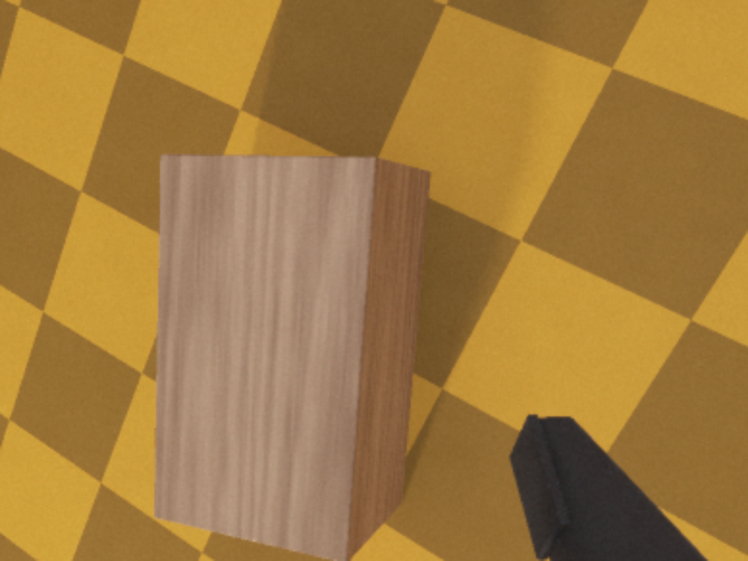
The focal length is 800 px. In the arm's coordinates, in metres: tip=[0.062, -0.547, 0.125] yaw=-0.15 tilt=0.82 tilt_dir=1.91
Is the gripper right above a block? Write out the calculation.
Block: at (286, 346)
Going straight down, the gripper lands at: (419, 350)
Gap right in the image: about -0.018 m
Gap up in the image: about 0.006 m
Image right, in the arm's axes = (cos(yaw), sin(yaw)) = (cos(-0.15), sin(-0.15)) = (0.989, -0.149)
Image up, in the arm's axes = (-sin(yaw), cos(yaw)) = (0.149, 0.989)
Move = gap right * image right + gap up * image up = -0.018 * (0.989, -0.149) + 0.006 * (0.149, 0.989) = (-0.017, 0.009) m
Target = tip + move = (0.062, -0.547) + (-0.017, 0.009) = (0.045, -0.538) m
Length of the move = sqrt((-0.017)^2 + 0.009^2) = 0.019 m
Lined up (within 0.02 m)? 0.019 < 0.02, so yes
